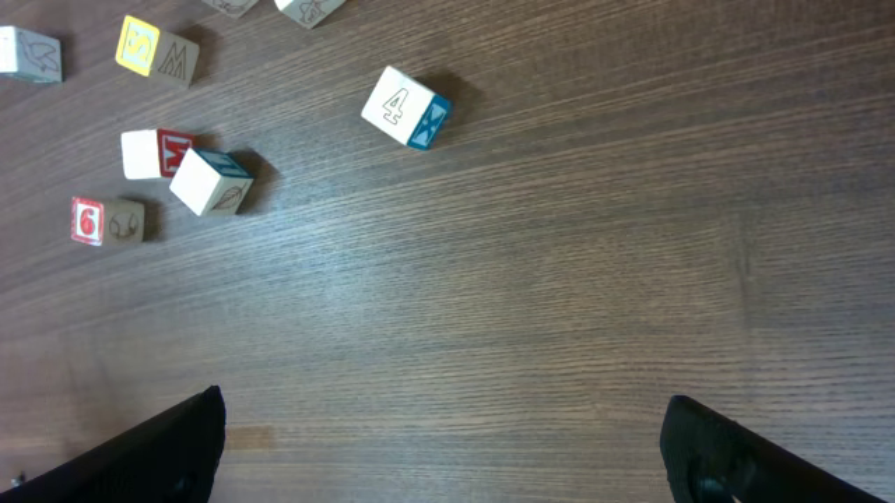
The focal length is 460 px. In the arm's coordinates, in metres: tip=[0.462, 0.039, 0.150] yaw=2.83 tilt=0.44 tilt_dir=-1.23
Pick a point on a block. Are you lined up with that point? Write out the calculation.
Block: at (406, 109)
Spot straight below the gripper: (525, 291)
Offset right in the picture ≈ -0.059 m
Offset up in the picture ≈ 0.094 m
Picture right, in the arm's axes = (cos(yaw), sin(yaw)) = (cos(2.83), sin(2.83)) = (-0.952, 0.307)
Picture up, in the arm's axes = (-sin(yaw), cos(yaw)) = (-0.307, -0.952)
Move = offset right × picture right + offset up × picture up = -0.059 × (-0.952, 0.307) + 0.094 × (-0.307, -0.952) = (0.027, -0.108) m
Target = tip + move = (0.462, 0.039) + (0.027, -0.108) = (0.489, -0.069) m
Length of the move = √(0.027² + (-0.108)²) = 0.111 m
Lined up (within 0.02 m)? 0.111 ≥ 0.02, so no
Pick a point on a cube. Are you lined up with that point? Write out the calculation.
Cube: at (157, 53)
Spot straight below the gripper: (525, 291)
Offset right in the picture ≈ -0.223 m
Offset up in the picture ≈ 0.138 m
Picture right, in the arm's axes = (cos(yaw), sin(yaw)) = (cos(2.83), sin(2.83)) = (-0.952, 0.307)
Picture up, in the arm's axes = (-sin(yaw), cos(yaw)) = (-0.307, -0.952)
Move = offset right × picture right + offset up × picture up = -0.223 × (-0.952, 0.307) + 0.138 × (-0.307, -0.952) = (0.170, -0.200) m
Target = tip + move = (0.462, 0.039) + (0.170, -0.200) = (0.632, -0.161) m
Length of the move = √(0.170² + (-0.200)²) = 0.262 m
Lined up (within 0.02 m)? 0.262 ≥ 0.02, so no
